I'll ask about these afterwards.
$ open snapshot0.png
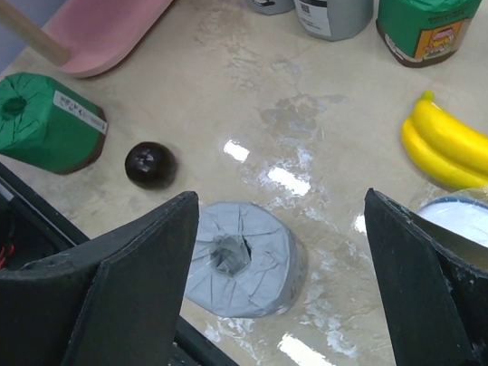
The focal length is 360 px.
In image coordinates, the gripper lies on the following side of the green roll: right.
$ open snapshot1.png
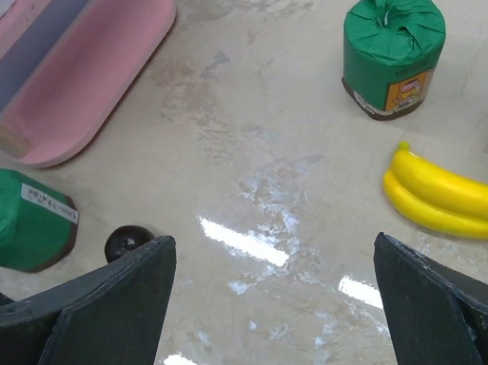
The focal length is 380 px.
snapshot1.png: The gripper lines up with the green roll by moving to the right.
